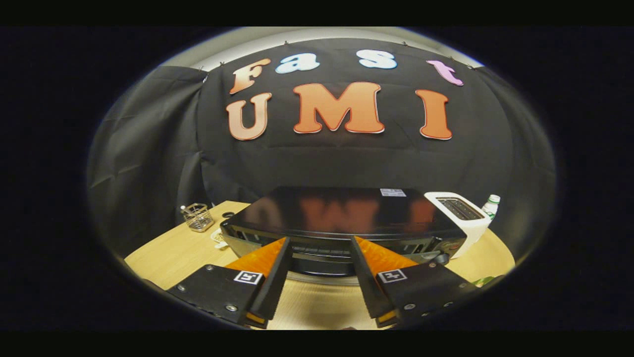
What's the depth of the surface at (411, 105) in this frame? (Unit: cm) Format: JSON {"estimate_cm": 55.8}
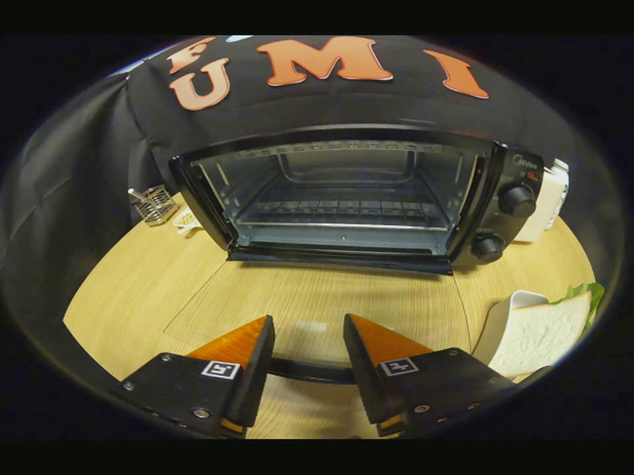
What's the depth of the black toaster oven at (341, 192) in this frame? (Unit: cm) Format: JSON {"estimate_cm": 35.8}
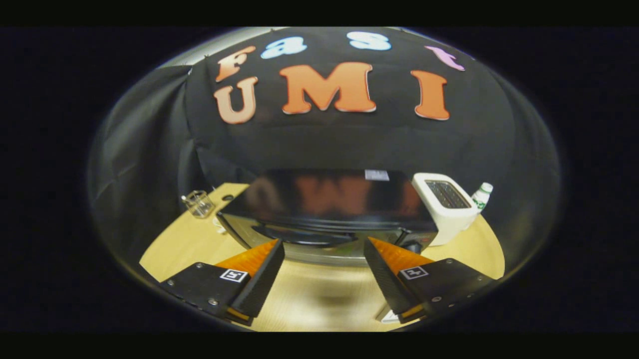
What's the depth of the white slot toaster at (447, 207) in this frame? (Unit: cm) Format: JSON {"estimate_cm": 27.2}
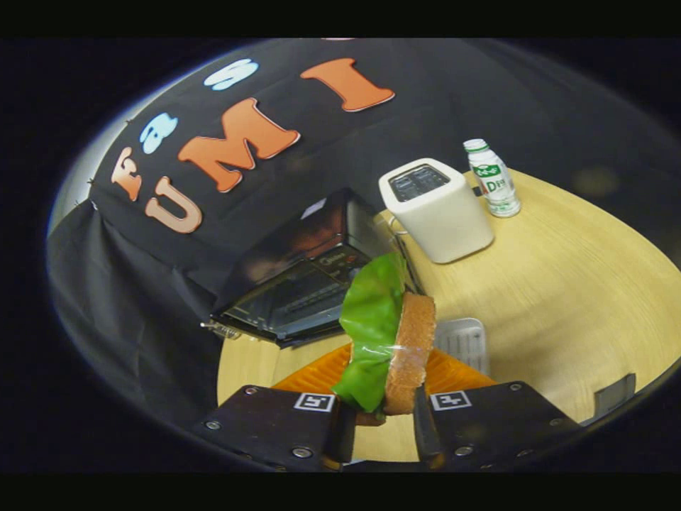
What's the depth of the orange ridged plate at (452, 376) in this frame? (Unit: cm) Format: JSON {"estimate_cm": 8.2}
